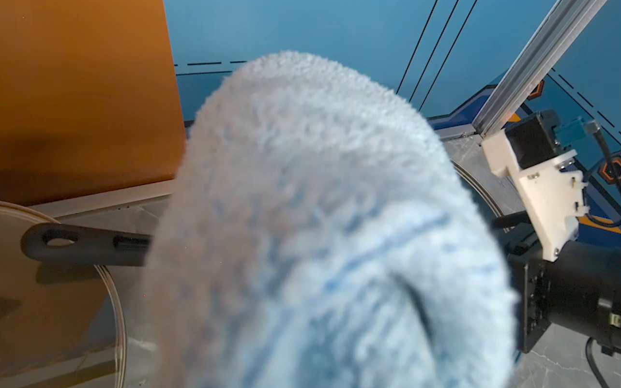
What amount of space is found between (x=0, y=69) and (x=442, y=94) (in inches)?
22.44

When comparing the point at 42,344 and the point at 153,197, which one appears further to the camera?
the point at 153,197

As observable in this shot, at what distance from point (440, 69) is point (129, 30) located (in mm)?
428

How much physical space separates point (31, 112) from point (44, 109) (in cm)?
1.2

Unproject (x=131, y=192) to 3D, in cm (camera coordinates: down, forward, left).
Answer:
(-0.3, 45.2, 22.9)

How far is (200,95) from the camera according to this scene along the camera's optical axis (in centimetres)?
39.4

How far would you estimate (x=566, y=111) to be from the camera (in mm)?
532

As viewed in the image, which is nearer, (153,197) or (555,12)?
(153,197)

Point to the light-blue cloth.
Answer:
(318, 274)

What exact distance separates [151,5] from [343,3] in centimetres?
19.4

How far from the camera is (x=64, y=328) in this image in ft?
1.004

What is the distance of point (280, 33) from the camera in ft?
1.195

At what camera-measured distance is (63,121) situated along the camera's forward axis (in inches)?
14.33

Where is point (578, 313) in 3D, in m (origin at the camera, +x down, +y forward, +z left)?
(0.074, 0.198, -0.177)

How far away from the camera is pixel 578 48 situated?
49.2 cm

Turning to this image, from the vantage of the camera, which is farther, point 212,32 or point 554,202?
point 212,32

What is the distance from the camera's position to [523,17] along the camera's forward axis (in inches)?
18.98

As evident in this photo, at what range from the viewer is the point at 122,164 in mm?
435
